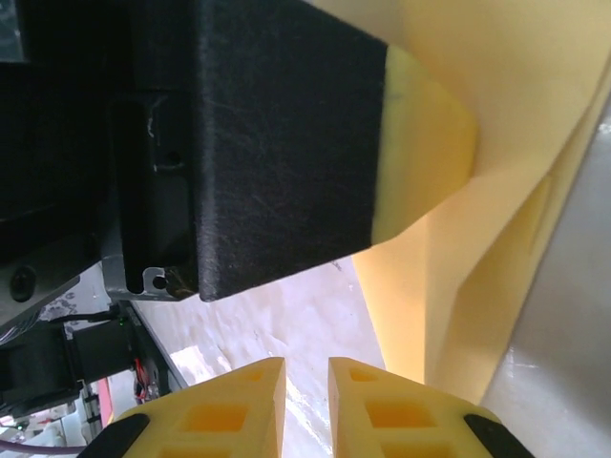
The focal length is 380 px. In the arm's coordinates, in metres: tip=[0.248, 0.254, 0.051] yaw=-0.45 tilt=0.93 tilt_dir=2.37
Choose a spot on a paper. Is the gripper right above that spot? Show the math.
Paper: at (496, 239)
Spot straight below the gripper: (415, 326)
Gap right in the image ≈ 0.023 m
Gap up in the image ≈ 0.033 m
Image right, in the arm's axes = (cos(yaw), sin(yaw)) = (cos(-0.45), sin(-0.45)) = (0.900, -0.435)
Image up, in the arm's axes = (-sin(yaw), cos(yaw)) = (0.435, 0.900)
Move = gap right × image right + gap up × image up = 0.023 × (0.900, -0.435) + 0.033 × (0.435, 0.900) = (0.035, 0.020) m
New position = tip + move = (0.248, 0.254) + (0.035, 0.020) = (0.283, 0.274) m
Length of the move = √(0.035² + 0.020²) = 0.040 m
Lined up (within 0.02 m)? 0.040 ≥ 0.02, so no
